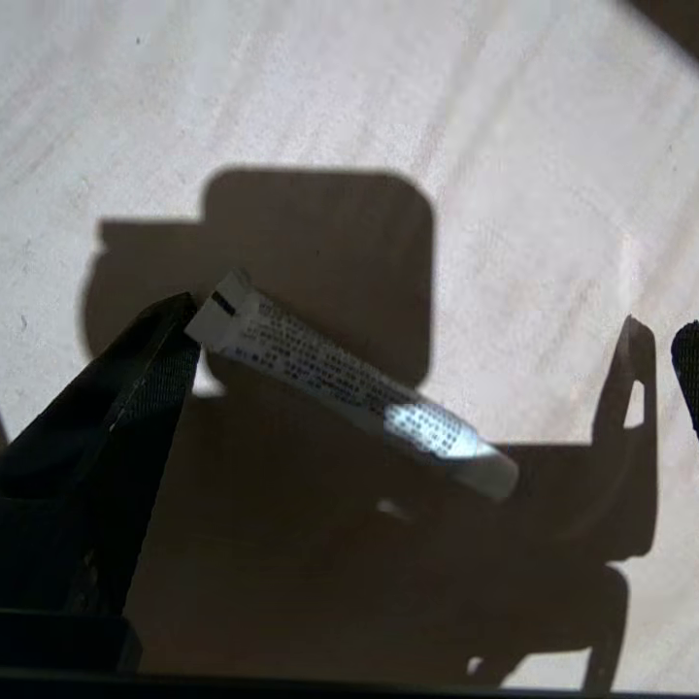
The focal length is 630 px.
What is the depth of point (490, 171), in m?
0.137
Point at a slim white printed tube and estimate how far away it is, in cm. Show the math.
Position in the image: (354, 398)
Edge pixels: (206, 300), (506, 497)
Apparent size = √((506 - 206)² + (497 - 300)²) = 359 px
Physical size ≈ 7.9 cm
Distance = focal length · physical size / apparent size = 630 · 7.9 / 359 = 13.9 cm
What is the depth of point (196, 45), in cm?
12.4
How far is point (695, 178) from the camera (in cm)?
14.5
